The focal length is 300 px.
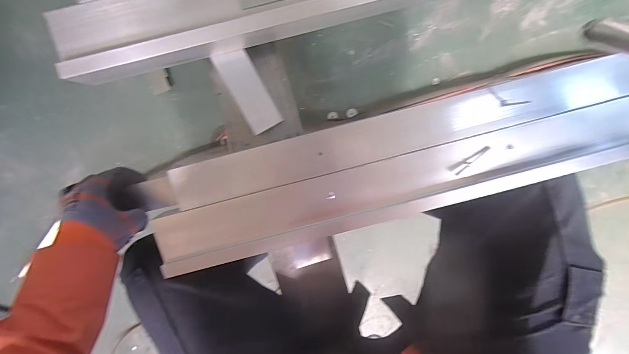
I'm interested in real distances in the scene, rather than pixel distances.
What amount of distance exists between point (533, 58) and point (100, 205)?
1.143 m

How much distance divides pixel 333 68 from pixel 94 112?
29.45 inches

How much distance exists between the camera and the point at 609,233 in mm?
1101

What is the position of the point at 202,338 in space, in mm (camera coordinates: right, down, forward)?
(-140, 201, 377)

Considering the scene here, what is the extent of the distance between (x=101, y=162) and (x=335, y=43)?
32.18 inches

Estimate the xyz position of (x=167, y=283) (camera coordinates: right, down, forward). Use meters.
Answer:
(-0.188, 0.136, 0.386)

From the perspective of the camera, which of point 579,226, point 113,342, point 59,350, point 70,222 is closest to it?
point 59,350

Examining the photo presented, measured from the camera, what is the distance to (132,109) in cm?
91.6

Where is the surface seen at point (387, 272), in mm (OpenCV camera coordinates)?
(250, 325, 1028)

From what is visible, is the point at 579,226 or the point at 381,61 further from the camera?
the point at 381,61

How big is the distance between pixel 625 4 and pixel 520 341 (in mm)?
1101

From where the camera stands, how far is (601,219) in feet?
3.553

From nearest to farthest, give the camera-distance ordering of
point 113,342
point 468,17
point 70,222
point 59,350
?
point 59,350 < point 70,222 < point 468,17 < point 113,342

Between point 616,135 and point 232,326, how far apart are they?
525 mm

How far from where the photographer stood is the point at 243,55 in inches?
14.76

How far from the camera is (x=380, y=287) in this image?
1.022 meters

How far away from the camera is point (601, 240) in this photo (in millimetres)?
1117

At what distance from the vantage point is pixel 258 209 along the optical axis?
0.367 meters

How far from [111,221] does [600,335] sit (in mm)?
1695

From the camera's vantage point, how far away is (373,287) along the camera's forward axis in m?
1.028

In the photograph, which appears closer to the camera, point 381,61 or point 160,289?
point 160,289

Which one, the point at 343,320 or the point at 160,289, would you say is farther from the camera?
the point at 343,320

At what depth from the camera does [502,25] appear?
91.8 centimetres
